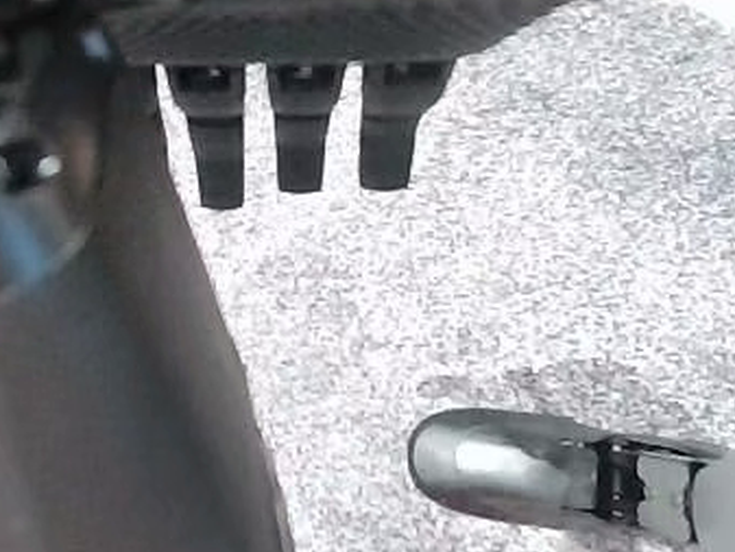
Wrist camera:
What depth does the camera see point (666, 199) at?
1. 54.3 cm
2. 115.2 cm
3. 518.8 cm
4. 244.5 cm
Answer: 1
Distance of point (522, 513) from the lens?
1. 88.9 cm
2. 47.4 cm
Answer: 2
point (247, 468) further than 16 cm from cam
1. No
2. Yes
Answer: 1
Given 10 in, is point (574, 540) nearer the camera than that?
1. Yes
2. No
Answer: 2
